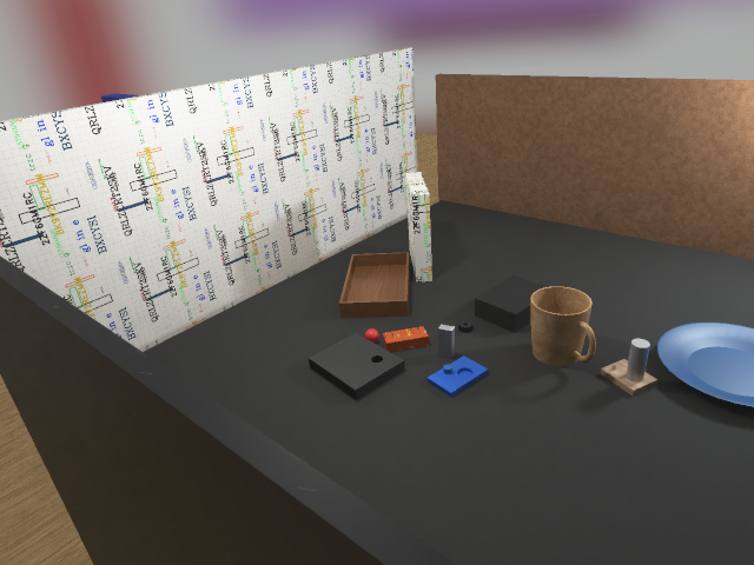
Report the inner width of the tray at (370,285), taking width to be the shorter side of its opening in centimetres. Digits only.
13
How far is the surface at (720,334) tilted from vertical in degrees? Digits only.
66
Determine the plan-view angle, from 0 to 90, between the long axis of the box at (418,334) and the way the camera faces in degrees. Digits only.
82
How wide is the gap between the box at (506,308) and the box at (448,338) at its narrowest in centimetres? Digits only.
13
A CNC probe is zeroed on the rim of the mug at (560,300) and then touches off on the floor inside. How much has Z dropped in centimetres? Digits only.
10
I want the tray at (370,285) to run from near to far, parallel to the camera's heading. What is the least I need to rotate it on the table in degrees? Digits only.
6
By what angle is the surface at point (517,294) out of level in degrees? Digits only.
0
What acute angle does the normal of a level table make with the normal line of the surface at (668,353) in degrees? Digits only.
24
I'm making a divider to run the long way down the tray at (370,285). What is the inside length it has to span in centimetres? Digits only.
22
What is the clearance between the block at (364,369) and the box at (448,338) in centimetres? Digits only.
7
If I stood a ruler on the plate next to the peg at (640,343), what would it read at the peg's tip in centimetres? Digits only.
6
